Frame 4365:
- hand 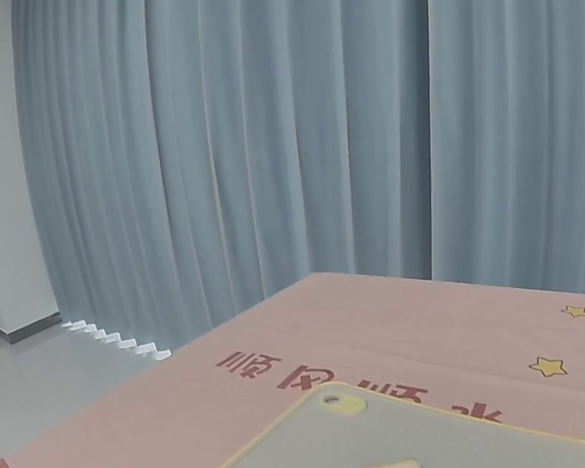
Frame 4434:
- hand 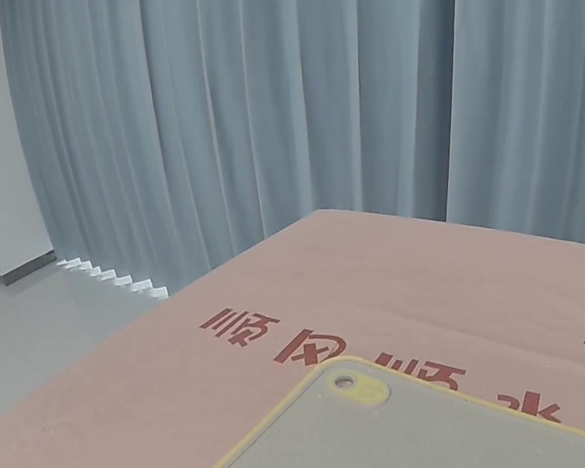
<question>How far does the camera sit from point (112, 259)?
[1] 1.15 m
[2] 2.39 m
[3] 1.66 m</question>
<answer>[2]</answer>
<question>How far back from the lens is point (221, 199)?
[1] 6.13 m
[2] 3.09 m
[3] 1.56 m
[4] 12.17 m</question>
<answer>[3]</answer>
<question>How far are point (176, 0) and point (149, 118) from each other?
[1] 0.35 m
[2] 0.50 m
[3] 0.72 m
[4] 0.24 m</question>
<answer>[2]</answer>
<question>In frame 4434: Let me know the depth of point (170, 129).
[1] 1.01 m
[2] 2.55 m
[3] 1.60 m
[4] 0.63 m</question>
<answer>[3]</answer>
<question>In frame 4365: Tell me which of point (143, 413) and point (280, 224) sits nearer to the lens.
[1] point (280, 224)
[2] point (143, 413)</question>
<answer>[2]</answer>
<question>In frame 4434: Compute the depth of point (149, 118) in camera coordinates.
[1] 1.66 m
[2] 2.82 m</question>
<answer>[1]</answer>
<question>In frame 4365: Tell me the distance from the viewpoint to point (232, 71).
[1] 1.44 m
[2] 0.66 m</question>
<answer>[1]</answer>
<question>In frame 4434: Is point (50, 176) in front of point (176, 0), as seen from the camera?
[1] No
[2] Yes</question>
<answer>[1]</answer>
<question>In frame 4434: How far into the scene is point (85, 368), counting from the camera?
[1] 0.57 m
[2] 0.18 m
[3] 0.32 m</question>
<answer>[3]</answer>
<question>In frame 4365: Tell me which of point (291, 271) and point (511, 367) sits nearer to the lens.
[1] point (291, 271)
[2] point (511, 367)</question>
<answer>[2]</answer>
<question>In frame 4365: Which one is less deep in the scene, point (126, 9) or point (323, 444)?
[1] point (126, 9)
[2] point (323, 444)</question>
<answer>[2]</answer>
